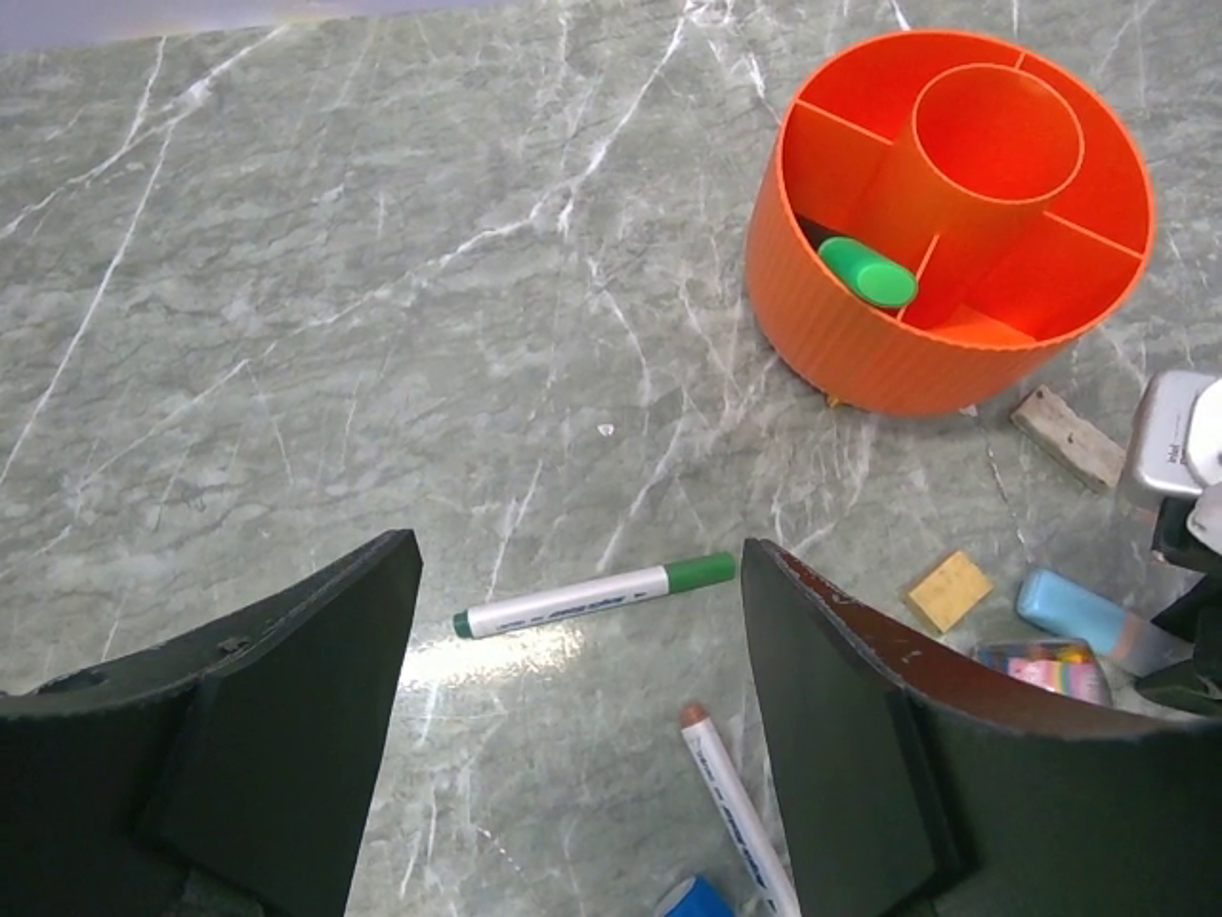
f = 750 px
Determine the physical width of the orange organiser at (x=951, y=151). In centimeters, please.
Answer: 16.3
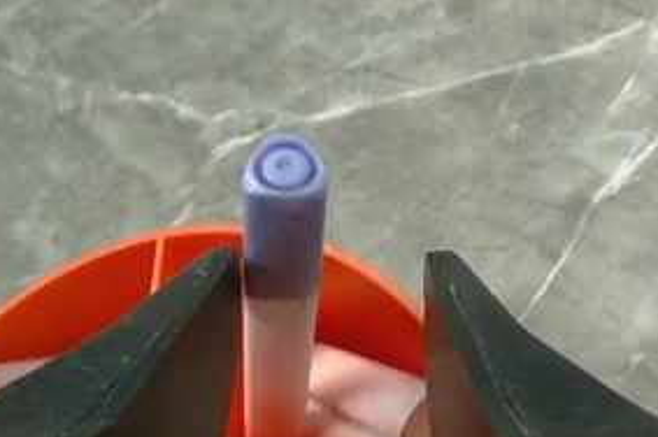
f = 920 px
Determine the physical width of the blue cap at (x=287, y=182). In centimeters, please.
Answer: 1.1
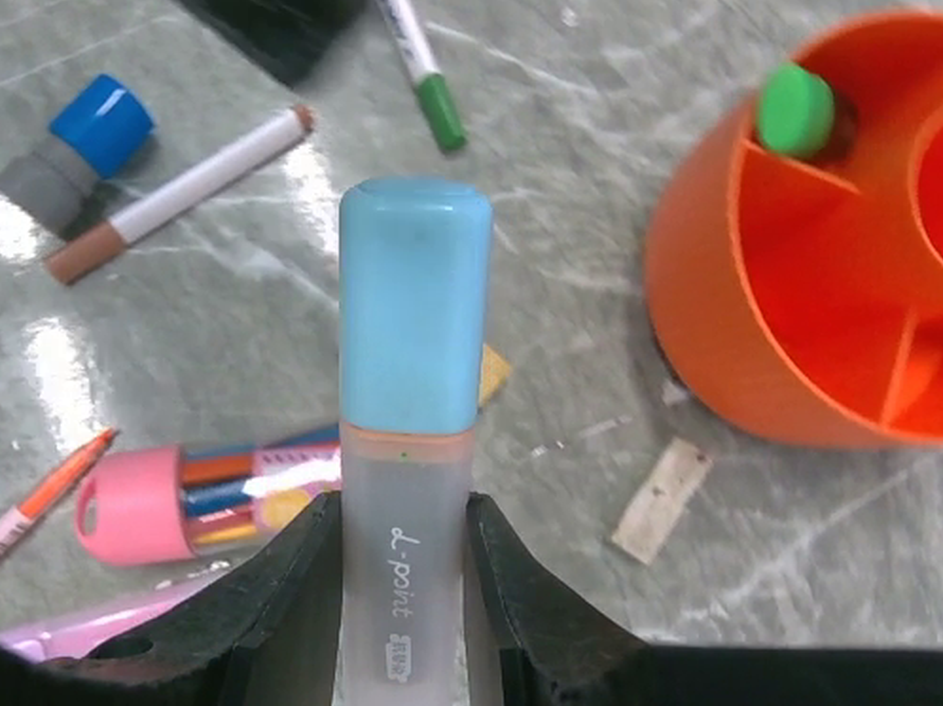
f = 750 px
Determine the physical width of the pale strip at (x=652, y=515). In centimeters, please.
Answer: 2.1
